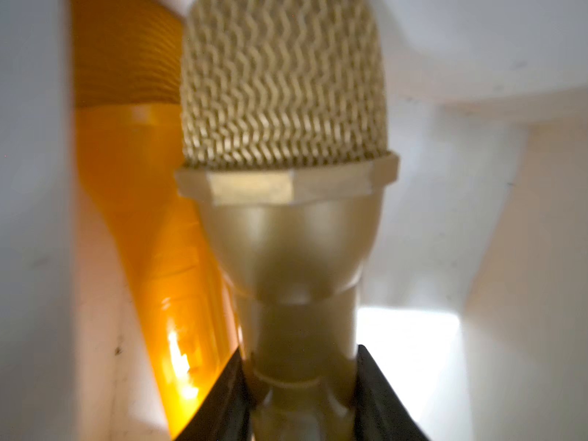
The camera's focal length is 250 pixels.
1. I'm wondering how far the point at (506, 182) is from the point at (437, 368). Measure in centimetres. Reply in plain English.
Straight-line distance, the point at (437, 368) to the point at (506, 182): 8.6 cm.
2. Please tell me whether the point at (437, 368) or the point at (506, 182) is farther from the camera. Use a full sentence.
Comparing how far the point at (437, 368) and the point at (506, 182) are from the camera, the farther is the point at (437, 368).
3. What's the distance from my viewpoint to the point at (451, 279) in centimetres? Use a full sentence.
The point at (451, 279) has a depth from the camera of 10.9 cm.
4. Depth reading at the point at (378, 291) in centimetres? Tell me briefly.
The scene depth at the point at (378, 291) is 11.7 cm.
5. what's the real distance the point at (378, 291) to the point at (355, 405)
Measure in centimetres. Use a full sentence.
Measured in 3D, the distance from the point at (378, 291) to the point at (355, 405) is 5.0 cm.
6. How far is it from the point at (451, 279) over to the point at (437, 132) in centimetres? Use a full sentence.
The point at (451, 279) and the point at (437, 132) are 6.1 cm apart.
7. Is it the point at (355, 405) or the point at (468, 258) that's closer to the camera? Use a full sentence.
Looking at the point at (355, 405) and the point at (468, 258), what sits nearer the lens is the point at (355, 405).
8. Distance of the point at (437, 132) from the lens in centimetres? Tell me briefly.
The point at (437, 132) is at a depth of 9.6 cm.
